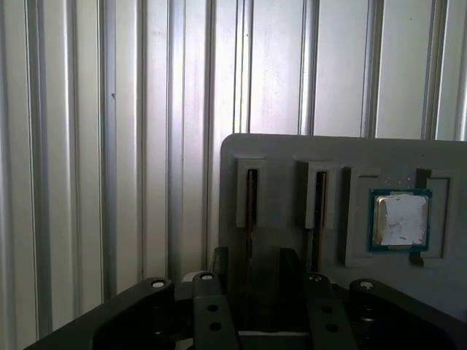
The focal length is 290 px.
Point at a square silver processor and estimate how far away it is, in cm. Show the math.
Position in the image: (401, 211)
Endpoints: (399, 248), (402, 192)
Span in the image = √((402 - 399)² + (248 - 192)²) = 56 px
Physical span ≈ 3.3 cm
Depth = focal length × physical span / span in the image = 290 × 3.3 / 56 = 17.1 cm
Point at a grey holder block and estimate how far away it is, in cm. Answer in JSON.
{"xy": [244, 164], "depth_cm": 14.7}
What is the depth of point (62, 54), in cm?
16.6
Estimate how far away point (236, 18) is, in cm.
16.8
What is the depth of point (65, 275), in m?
0.177
